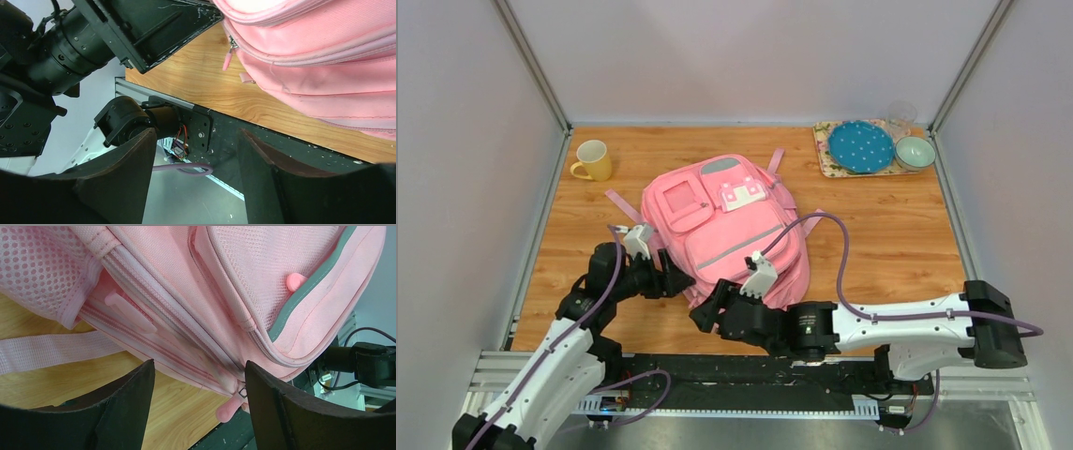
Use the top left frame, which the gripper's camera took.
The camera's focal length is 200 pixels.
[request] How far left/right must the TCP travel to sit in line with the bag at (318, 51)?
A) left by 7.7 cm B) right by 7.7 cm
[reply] B) right by 7.7 cm
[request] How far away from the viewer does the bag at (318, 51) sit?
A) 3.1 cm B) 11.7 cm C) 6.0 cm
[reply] B) 11.7 cm
